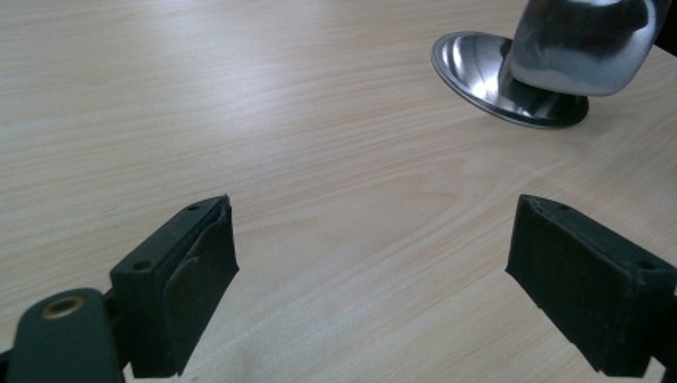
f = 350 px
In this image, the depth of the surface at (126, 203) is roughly 174 millimeters.
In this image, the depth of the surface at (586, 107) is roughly 305 millimeters.
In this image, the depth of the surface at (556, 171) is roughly 246 millimeters.
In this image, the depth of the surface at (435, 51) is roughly 318 millimeters.
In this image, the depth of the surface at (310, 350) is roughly 146 millimeters.
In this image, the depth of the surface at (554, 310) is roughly 82 millimeters.
